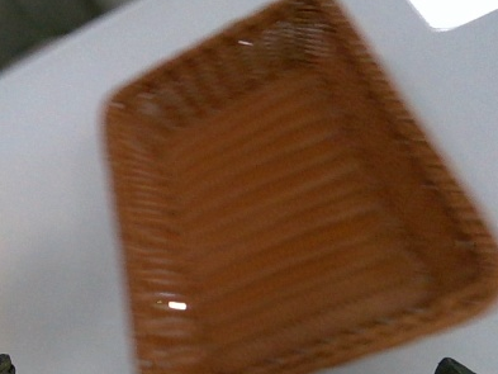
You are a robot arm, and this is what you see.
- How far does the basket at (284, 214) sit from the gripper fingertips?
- 33.4 cm.
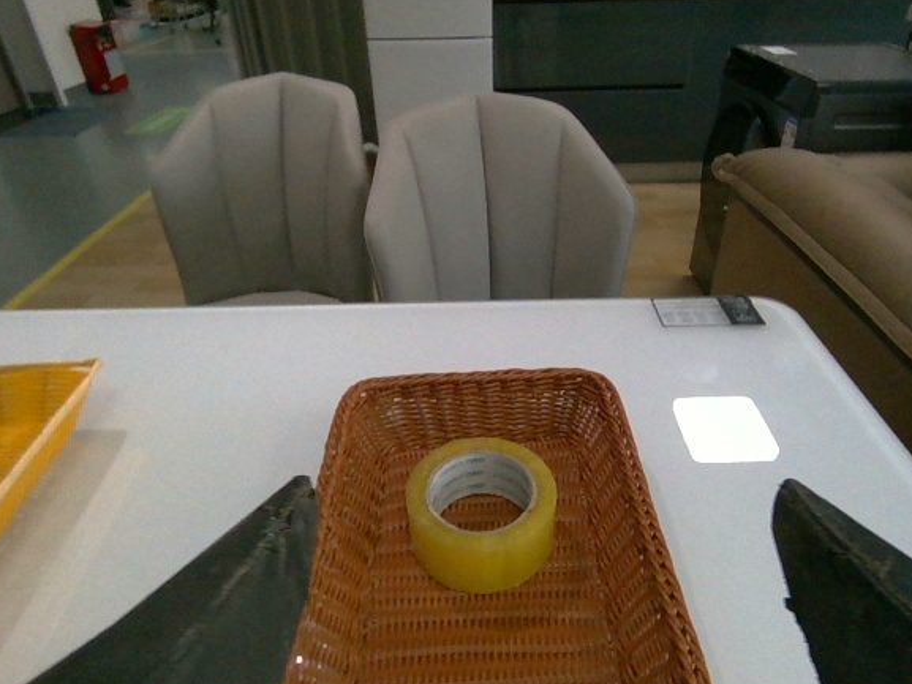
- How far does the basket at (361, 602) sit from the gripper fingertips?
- 37.9 cm.
